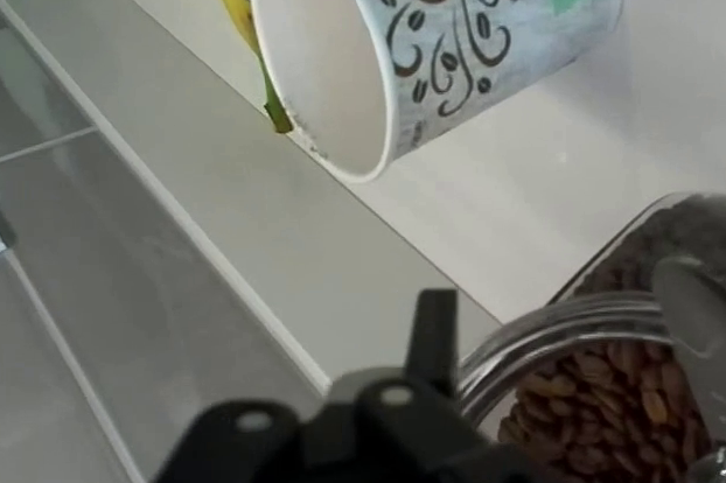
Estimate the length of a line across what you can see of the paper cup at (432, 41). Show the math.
Actual size ≈ 12.9 cm
Edge pixels: (262, 56), (612, 27)
Size in pixels = sqrt((612 - 262)^2 + (56 - 27)^2) = 351 px
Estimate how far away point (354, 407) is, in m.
0.118
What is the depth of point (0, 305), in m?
0.508
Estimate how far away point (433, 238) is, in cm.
50.7
